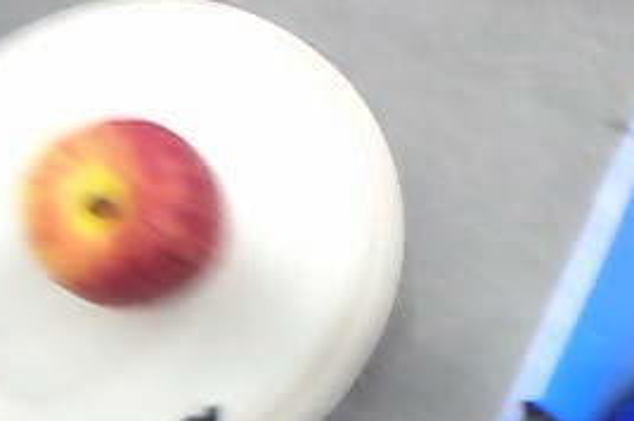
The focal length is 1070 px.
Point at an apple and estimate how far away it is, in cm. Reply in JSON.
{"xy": [121, 197], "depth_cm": 36.3}
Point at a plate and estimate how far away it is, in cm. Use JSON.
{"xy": [43, 389], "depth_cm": 40.6}
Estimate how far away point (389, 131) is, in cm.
43.1
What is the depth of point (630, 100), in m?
0.421
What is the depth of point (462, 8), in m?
0.444
